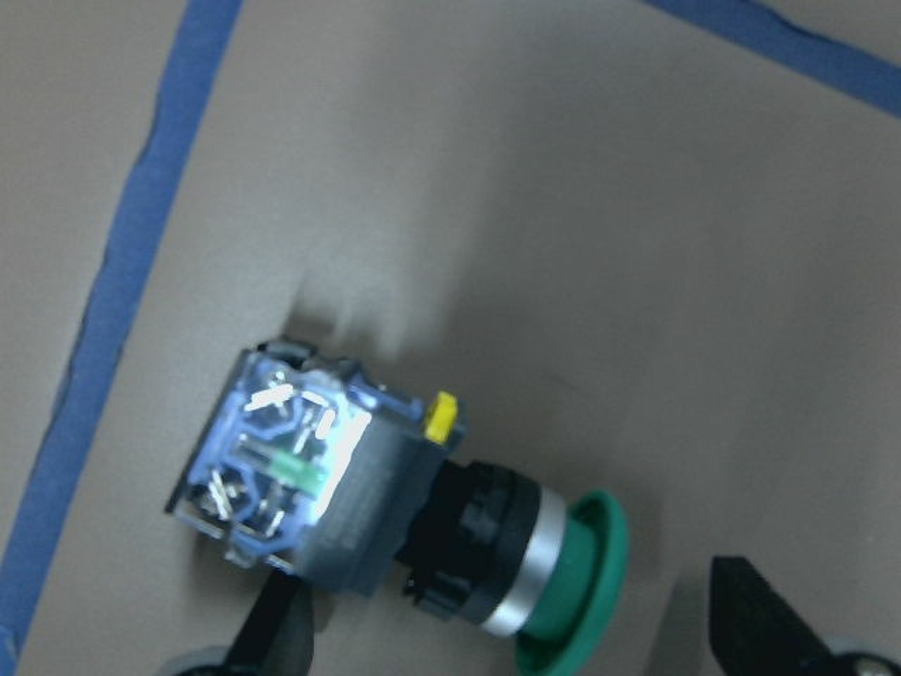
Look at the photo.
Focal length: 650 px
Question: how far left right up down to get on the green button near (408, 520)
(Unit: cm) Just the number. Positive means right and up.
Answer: -2.0, 3.1

